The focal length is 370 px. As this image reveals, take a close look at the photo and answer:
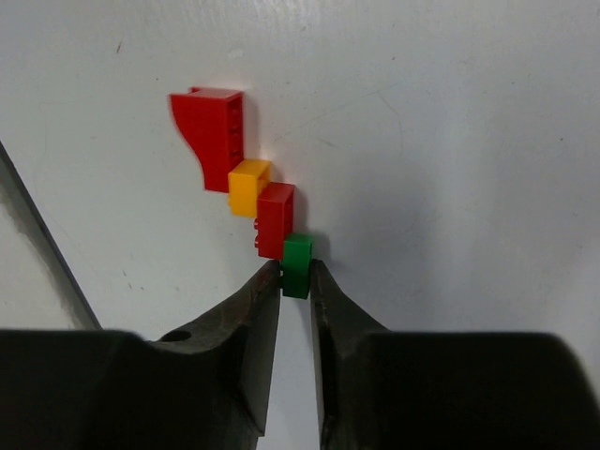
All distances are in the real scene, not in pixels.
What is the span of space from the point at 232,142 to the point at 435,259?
0.278 feet

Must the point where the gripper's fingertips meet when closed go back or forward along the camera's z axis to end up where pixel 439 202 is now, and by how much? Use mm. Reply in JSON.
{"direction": "back", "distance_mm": 22}

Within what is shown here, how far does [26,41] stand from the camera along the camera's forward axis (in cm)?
13.5

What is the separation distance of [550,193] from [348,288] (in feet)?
0.262

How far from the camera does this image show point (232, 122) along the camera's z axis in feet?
0.393

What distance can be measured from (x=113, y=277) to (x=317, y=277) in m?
0.117

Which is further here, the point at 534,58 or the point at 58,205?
the point at 58,205

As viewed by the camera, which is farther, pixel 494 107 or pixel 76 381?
pixel 494 107

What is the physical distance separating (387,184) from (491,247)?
0.144 ft

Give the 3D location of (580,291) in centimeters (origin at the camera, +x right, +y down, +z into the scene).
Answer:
(9.8, 2.4, 13.0)

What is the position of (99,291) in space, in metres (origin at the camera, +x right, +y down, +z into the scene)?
(-0.109, 0.036, 0.191)

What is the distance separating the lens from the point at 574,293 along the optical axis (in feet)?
0.429

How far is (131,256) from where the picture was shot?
174 mm

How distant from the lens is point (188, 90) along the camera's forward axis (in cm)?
12.9

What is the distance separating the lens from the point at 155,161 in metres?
0.146

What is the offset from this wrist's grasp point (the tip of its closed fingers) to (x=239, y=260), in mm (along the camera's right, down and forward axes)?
(-24, -2, 10)

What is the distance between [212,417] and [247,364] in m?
0.021

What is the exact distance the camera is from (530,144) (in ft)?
0.367

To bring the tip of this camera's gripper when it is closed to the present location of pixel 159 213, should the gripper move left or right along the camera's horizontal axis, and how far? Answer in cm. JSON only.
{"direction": "left", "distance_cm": 5.8}

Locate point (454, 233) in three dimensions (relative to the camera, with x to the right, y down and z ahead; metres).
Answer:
(0.052, 0.004, 0.131)

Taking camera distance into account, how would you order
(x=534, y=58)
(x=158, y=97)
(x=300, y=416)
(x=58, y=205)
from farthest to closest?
(x=300, y=416) > (x=58, y=205) > (x=158, y=97) > (x=534, y=58)

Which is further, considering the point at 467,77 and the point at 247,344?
the point at 467,77

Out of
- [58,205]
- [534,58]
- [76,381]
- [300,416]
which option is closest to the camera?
[76,381]

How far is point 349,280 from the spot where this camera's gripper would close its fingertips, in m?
0.023

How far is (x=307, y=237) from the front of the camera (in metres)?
0.137

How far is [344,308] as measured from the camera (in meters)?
0.094

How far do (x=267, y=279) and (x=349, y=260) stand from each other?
1.55 inches
